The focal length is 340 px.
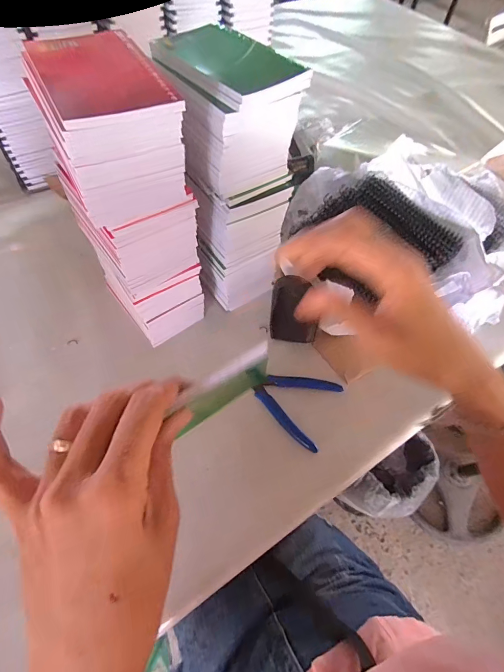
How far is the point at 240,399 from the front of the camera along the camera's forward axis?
417 millimetres

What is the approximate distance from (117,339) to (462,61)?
1.27 meters

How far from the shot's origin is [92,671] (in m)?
0.14

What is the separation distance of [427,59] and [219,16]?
910 millimetres

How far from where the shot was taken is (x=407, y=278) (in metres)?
0.20

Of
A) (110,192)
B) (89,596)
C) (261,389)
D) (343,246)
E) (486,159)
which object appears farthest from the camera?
(486,159)

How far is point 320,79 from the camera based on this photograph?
86.2cm

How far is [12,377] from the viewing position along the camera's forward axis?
410 mm

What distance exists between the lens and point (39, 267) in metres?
0.50

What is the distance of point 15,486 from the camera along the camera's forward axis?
0.525ft

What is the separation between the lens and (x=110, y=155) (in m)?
0.24

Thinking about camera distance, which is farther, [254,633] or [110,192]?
[254,633]

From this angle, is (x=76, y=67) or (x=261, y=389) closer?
(x=76, y=67)

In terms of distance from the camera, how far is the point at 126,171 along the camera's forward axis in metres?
0.26

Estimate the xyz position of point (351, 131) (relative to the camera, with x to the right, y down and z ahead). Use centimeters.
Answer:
(20.9, -43.0, 72.1)

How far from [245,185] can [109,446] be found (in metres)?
0.27

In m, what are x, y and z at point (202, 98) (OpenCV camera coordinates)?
(-0.041, -0.195, 0.283)

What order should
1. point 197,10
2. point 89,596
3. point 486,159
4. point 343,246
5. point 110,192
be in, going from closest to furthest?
point 89,596, point 343,246, point 110,192, point 197,10, point 486,159

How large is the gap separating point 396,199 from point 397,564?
1035 mm

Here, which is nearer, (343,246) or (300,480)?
(343,246)

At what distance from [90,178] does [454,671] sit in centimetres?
42.5

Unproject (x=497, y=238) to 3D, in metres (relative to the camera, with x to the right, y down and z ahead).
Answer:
(0.398, -0.159, 0.557)

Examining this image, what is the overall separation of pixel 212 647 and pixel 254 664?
6.7cm
